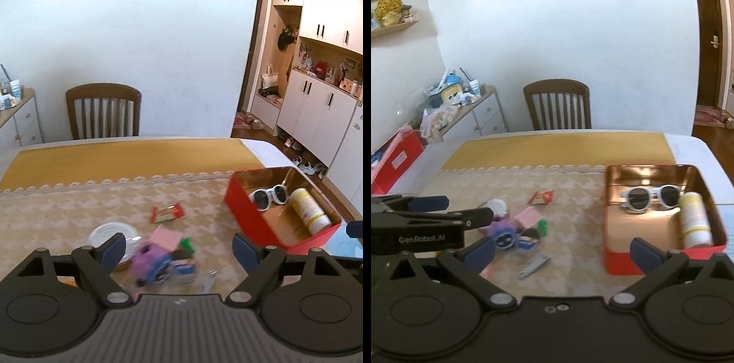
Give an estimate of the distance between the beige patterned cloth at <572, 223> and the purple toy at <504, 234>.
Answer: about 0.121m
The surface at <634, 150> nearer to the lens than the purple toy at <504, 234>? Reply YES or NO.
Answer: NO
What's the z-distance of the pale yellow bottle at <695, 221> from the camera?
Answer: about 0.248m
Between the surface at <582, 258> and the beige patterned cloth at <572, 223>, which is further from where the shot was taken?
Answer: the beige patterned cloth at <572, 223>
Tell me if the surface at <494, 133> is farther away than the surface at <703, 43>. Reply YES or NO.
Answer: NO
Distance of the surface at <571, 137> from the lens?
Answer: about 0.579m
